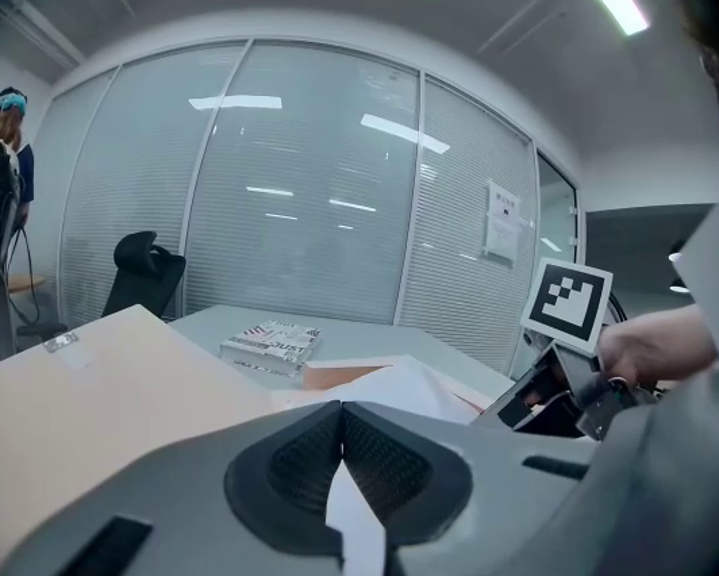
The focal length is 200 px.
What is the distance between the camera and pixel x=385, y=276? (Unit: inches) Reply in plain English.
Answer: Pixel x=385, y=276 appears at a camera distance of 39.7 in.
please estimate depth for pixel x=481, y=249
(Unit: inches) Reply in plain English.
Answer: The range from the camera to pixel x=481, y=249 is 45.8 in.
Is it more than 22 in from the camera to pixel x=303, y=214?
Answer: yes
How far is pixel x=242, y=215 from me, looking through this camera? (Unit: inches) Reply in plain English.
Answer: Pixel x=242, y=215 appears at a camera distance of 32.0 in.
